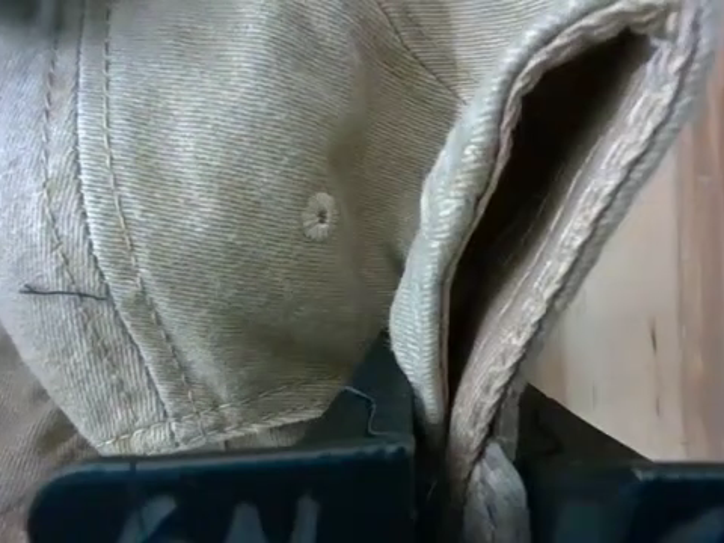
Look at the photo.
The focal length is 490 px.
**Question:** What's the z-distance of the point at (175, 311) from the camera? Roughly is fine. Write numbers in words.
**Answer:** four inches

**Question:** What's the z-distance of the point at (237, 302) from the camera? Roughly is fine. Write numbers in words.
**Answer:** four inches

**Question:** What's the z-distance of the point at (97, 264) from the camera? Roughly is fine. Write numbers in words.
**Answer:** four inches

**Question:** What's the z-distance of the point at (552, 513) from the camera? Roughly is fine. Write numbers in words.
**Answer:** two inches

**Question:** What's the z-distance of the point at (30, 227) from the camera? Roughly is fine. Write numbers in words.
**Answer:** four inches

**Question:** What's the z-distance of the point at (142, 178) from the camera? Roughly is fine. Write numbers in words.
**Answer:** four inches

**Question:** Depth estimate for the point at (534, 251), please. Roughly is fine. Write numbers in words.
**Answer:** three inches

